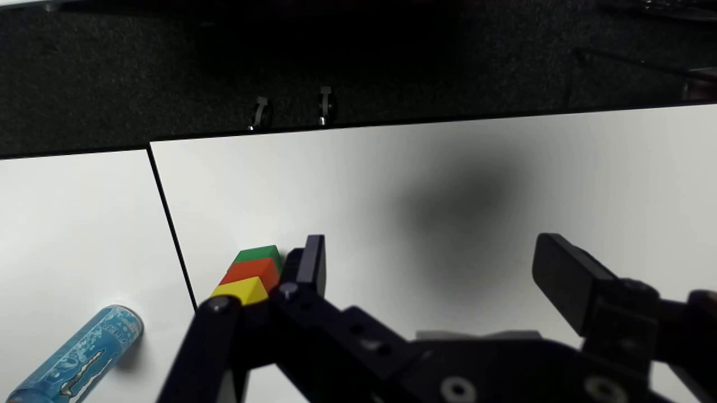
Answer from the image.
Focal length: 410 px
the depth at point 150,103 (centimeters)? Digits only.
119.9
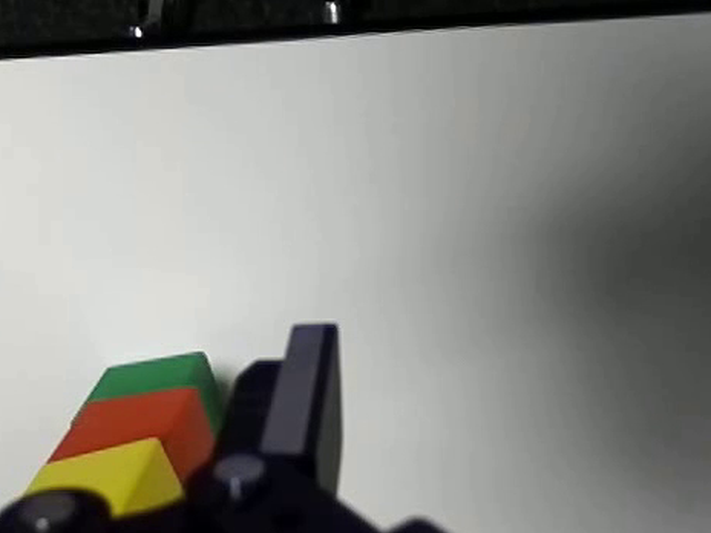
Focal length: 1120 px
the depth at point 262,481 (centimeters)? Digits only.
11.6
